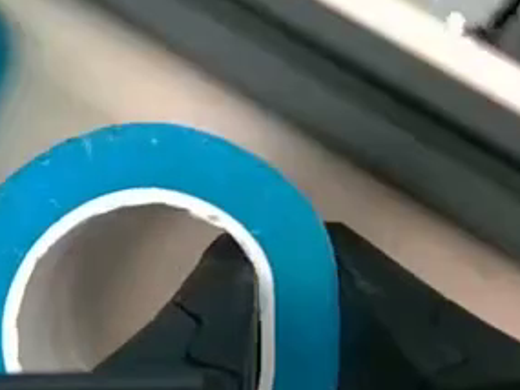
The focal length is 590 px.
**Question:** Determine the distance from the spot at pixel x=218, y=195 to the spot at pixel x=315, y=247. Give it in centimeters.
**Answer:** 1.6 cm

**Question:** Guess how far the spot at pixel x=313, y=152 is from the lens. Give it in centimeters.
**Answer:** 10.5 cm

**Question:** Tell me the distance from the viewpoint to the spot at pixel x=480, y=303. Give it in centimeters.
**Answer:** 10.4 cm

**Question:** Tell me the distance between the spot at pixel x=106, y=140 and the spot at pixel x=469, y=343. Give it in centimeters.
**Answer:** 5.4 cm

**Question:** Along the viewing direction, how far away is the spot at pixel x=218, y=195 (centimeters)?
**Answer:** 8.6 cm

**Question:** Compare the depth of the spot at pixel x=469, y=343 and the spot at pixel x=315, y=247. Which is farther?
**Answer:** the spot at pixel x=315, y=247

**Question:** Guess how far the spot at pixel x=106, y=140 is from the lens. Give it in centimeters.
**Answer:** 8.5 cm

